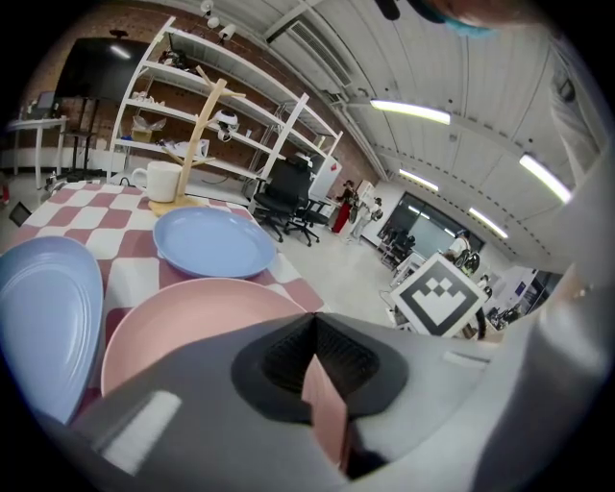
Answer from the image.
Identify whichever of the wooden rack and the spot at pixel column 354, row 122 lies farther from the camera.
Measured from the camera, the farther of the wooden rack and the spot at pixel column 354, row 122 is the spot at pixel column 354, row 122.
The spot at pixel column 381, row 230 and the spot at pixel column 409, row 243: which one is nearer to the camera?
Looking at the spot at pixel column 381, row 230 and the spot at pixel column 409, row 243, the camera sits closer to the spot at pixel column 409, row 243.
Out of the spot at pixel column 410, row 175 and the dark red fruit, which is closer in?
The camera can't see the dark red fruit from here.
